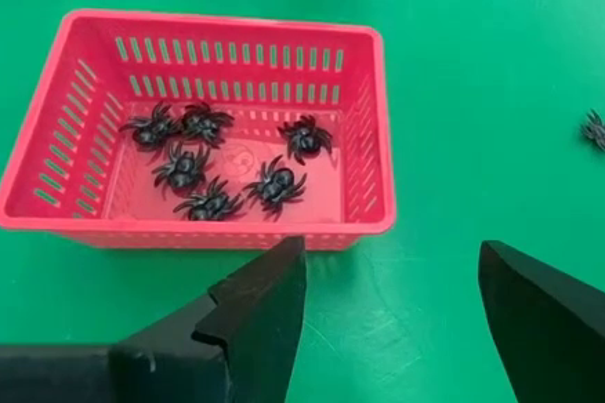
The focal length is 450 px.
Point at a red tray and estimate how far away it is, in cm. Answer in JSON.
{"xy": [375, 138], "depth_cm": 20.6}
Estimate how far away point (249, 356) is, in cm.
6.6
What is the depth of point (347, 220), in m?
0.233
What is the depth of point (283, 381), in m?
0.086
